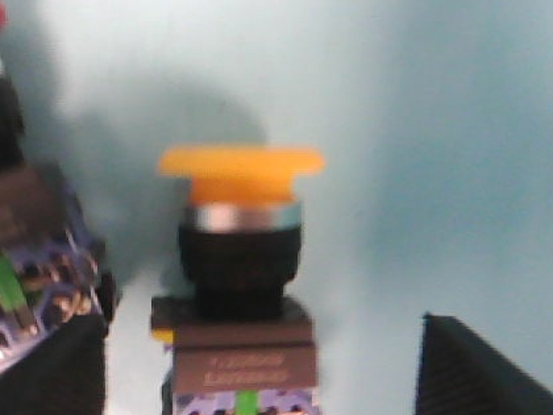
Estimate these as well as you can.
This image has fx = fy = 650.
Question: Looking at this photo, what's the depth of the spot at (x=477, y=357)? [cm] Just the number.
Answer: 9.8

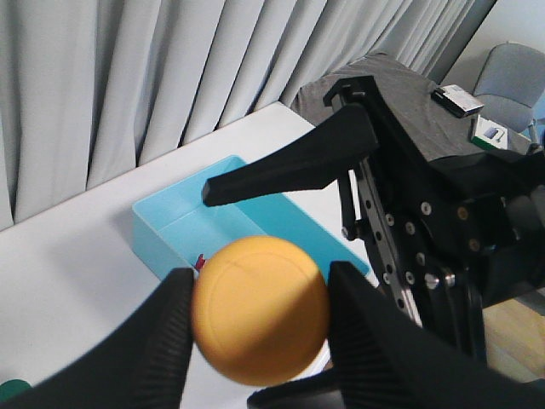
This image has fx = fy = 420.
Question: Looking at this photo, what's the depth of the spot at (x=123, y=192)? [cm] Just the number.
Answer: 75.7

